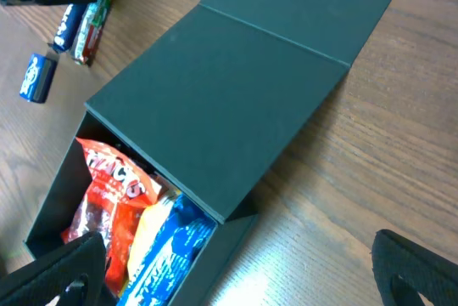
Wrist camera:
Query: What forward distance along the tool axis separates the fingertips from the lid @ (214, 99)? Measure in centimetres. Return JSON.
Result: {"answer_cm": 19.0}
